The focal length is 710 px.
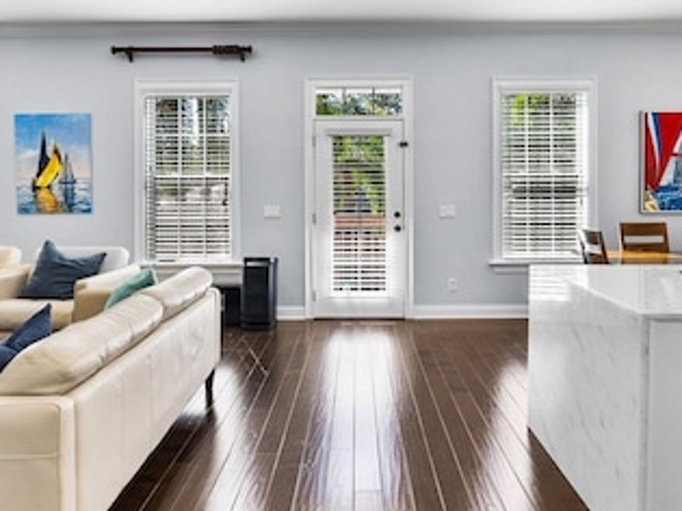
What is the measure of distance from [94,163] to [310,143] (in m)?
2.21

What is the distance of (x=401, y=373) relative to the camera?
510 centimetres

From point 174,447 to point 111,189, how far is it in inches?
165

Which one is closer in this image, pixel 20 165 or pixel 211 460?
pixel 211 460

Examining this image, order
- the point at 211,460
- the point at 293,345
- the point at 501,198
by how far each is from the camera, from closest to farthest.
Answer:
the point at 211,460 < the point at 293,345 < the point at 501,198

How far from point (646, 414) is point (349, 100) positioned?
17.1 feet

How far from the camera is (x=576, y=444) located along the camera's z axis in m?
3.05

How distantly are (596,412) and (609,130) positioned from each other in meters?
5.00

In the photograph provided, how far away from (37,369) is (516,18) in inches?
230

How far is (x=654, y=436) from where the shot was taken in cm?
237

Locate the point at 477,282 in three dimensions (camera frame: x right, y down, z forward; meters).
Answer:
(1.38, 0.26, 7.19)

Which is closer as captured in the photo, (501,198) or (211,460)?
(211,460)

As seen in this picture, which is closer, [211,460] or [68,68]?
[211,460]

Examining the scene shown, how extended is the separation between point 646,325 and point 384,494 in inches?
53.2

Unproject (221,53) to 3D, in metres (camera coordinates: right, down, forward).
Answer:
(-1.18, -2.01, 6.94)

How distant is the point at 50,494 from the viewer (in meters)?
2.11

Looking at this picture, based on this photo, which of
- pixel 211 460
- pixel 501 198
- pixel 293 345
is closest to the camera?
pixel 211 460

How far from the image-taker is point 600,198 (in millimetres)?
7144

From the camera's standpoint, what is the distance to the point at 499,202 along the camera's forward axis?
23.4ft

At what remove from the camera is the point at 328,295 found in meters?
7.23

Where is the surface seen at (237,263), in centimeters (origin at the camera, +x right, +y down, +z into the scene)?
(-104, 6, 719)

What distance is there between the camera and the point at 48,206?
285 inches

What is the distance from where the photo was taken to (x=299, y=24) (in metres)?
6.90
